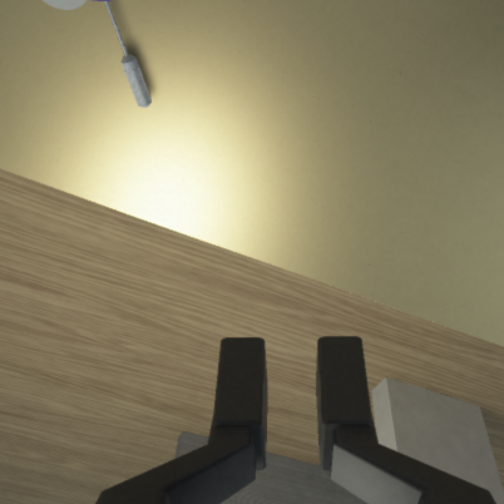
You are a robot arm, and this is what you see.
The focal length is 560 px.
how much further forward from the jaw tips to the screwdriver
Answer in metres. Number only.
0.373
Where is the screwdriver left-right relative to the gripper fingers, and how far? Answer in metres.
left: 0.126
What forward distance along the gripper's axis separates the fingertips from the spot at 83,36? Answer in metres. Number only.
0.387
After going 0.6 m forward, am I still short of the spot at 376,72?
no
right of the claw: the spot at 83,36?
no
